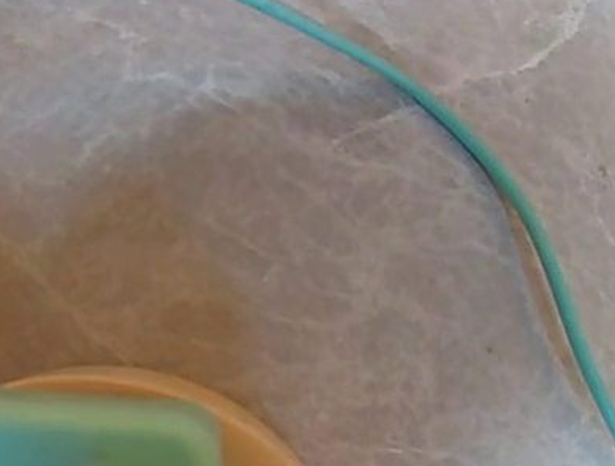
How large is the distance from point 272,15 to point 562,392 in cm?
10.7

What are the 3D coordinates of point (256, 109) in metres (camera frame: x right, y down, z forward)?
(-0.010, -0.027, 0.143)

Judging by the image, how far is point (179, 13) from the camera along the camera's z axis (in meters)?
0.14

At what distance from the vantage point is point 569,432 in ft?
0.47

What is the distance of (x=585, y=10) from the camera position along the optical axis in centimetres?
16.1

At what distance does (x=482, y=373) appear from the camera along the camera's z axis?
5.57 inches

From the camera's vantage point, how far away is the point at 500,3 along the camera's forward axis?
0.514ft

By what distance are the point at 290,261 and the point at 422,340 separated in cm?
3.3

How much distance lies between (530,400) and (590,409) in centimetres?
1.8

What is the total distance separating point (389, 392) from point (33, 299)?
77 mm

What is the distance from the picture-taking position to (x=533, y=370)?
14.4 cm

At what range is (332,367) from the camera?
0.14 m

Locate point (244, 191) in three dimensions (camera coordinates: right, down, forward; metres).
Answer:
(-0.013, -0.009, 0.139)

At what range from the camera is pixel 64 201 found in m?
0.13
